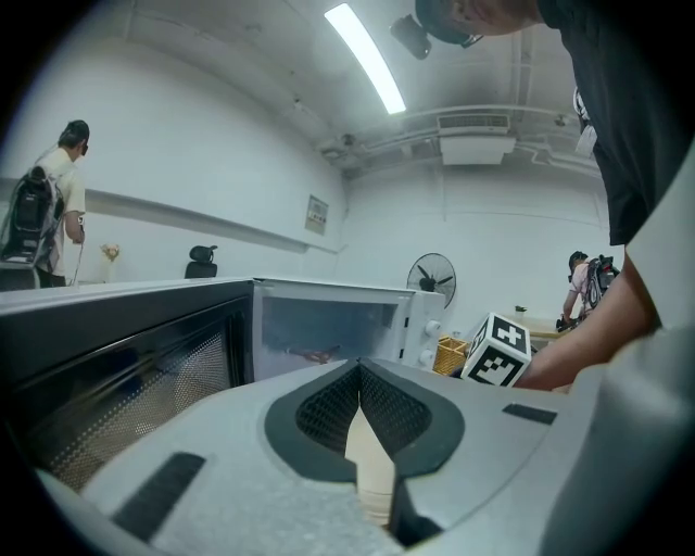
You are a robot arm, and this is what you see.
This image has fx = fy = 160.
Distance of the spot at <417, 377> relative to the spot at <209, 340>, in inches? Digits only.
7.9

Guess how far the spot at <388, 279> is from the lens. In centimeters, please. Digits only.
248.2

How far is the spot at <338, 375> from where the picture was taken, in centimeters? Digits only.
8.6

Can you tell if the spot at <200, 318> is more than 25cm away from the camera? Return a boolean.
false

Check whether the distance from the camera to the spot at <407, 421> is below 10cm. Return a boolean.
true

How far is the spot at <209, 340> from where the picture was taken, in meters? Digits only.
0.138

